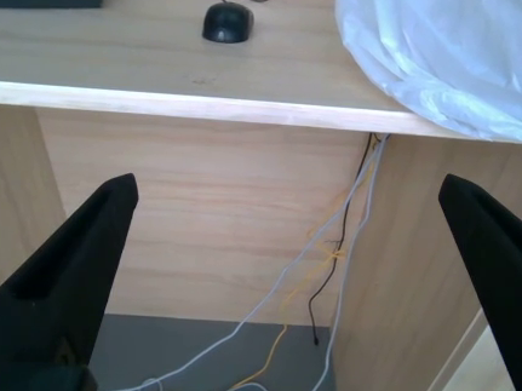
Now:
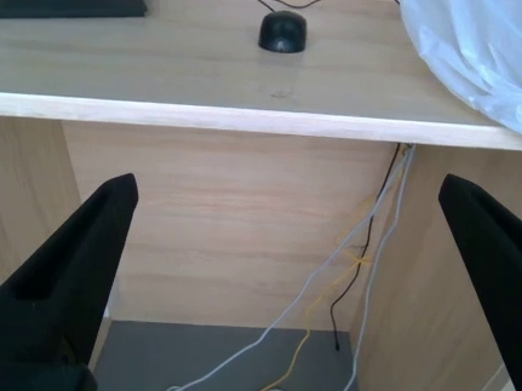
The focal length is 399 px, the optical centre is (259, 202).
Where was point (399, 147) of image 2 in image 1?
[368, 139]
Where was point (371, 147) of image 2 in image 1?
[341, 139]
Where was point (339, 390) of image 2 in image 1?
[314, 382]
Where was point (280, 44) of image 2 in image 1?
[220, 34]
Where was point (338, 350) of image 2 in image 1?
[317, 345]
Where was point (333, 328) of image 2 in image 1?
[312, 323]
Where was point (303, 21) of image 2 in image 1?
[247, 12]
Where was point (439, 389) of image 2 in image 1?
[399, 381]
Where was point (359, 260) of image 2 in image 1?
[333, 255]
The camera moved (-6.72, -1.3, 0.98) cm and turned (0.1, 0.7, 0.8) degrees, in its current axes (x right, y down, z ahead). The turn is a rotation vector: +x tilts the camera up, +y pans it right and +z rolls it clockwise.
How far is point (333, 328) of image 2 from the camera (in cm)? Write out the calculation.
Same point in image 1: (312, 323)
Lens distortion: small
With the camera's turn undone = (312, 323) rotated by (-0.1, -0.7, -0.8) degrees = (309, 323)
Parallax in x = 309 - 333 = -24 px
Pixels from centre = 309 - 259 = 50 px
Depth = (focal length * move right - pixels from centre * move ahead) / parallax = (399 * (-6.72) - 50 * 0.98) / (-24) = (-2681.28 - 49) / (-24) = -2730.28 / (-24) = 113.8 cm
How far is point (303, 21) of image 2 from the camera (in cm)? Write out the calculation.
Same point in image 1: (247, 12)
Lens distortion: small
With the camera's turn undone = (247, 12) rotated by (-0.1, -0.7, -0.8) degrees = (239, 13)
Parallax in x = 239 - 303 = -64 px
Pixels from centre = 239 - 259 = -20 px
Depth = (focal length * move right - pixels from centre * move ahead) / parallax = (399 * (-6.72) - (-20) * 0.98) / (-64) = (-2681.28 - (-19.6)) / (-64) = -2661.68 / (-64) = 41.6 cm
